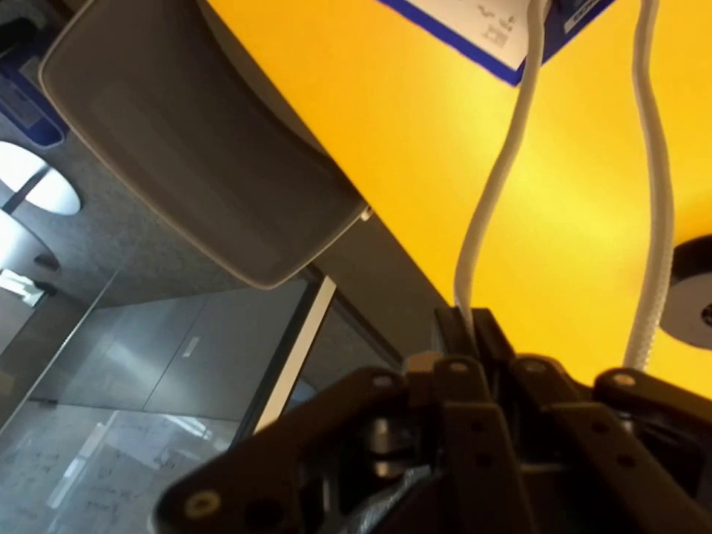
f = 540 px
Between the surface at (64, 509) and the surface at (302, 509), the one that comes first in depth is the surface at (302, 509).
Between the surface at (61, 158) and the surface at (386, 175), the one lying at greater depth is the surface at (61, 158).
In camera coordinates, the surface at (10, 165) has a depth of ten feet.
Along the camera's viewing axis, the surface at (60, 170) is ten feet out.
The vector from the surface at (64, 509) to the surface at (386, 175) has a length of ten feet.
